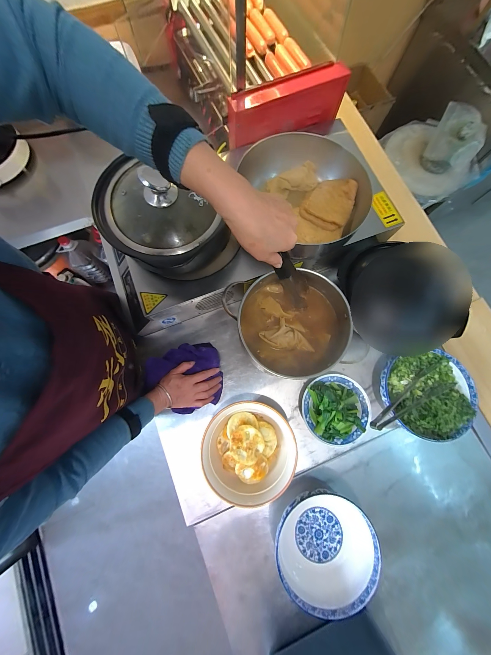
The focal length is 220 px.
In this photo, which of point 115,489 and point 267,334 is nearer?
point 267,334

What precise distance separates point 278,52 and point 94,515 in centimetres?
205.5

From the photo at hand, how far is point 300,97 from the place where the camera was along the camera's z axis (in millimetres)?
566

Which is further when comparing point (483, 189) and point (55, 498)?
point (483, 189)

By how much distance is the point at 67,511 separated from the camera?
3.788ft

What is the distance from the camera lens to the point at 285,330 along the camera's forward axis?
1.759ft

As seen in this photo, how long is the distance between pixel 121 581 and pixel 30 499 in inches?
56.42

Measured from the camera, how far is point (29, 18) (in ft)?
0.587

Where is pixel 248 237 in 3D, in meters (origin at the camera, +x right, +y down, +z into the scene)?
(0.004, -0.116, 0.283)

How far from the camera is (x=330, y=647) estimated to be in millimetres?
426

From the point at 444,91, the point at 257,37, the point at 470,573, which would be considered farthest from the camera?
the point at 444,91

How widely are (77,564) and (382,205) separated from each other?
202.5 centimetres

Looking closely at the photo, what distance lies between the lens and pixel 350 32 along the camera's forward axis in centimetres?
98.4

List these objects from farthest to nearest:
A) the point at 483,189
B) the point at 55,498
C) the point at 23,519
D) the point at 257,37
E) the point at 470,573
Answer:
the point at 483,189 → the point at 257,37 → the point at 470,573 → the point at 55,498 → the point at 23,519

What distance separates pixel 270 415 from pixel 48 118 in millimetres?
577

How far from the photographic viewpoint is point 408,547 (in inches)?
20.11

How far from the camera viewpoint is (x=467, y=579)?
1.592 ft

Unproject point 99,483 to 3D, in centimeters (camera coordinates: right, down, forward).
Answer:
(-80.2, 85.7, 120.1)

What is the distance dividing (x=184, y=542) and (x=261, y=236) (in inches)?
62.16

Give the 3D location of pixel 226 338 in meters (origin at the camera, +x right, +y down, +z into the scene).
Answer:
(-0.054, 0.031, 0.614)

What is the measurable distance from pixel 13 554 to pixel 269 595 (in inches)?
52.35

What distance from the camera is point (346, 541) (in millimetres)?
506
